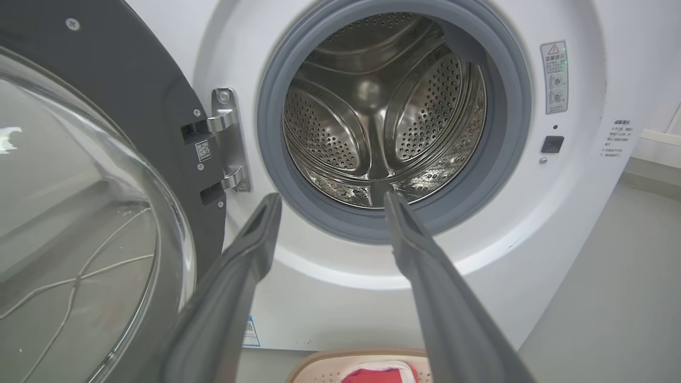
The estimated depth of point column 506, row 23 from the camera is 26.9 cm.
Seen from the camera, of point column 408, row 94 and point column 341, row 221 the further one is point column 408, row 94.
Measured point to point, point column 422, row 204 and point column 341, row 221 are 15.1 cm apart.
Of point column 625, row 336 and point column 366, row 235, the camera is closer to point column 366, row 235.
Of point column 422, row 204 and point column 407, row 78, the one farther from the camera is point column 407, row 78.
